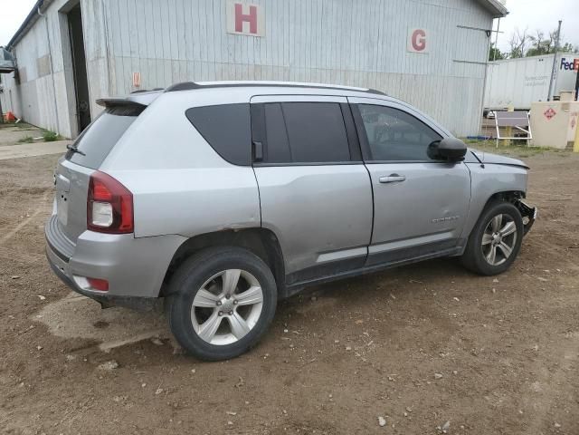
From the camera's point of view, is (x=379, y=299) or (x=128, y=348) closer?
(x=128, y=348)

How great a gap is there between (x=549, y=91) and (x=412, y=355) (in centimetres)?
2410

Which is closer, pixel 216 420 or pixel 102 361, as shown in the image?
pixel 216 420

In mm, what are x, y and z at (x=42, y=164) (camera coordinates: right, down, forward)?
(-5966, -1276, 11562)

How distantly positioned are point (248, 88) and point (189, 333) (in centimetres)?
171

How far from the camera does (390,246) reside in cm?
390

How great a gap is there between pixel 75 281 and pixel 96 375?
637mm

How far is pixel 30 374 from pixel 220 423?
1.35 meters

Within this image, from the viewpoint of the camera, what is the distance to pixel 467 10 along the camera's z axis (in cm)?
1773

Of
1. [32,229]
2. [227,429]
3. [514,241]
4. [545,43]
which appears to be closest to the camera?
[227,429]

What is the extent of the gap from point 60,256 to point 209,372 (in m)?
1.22

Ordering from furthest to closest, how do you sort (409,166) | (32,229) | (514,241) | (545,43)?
(545,43) > (32,229) > (514,241) > (409,166)

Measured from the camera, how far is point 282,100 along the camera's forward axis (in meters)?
3.45

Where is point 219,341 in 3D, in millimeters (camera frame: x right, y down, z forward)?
(-470, 827, 3213)

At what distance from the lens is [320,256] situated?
11.6ft

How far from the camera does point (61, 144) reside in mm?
15727

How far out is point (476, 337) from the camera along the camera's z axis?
3.56 meters

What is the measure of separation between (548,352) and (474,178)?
5.23 ft

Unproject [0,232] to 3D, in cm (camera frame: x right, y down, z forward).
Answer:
(-362, 19, 601)

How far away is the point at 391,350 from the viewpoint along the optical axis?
339cm

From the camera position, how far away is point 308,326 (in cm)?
374

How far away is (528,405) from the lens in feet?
9.20

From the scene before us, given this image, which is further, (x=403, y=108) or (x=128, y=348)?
(x=403, y=108)
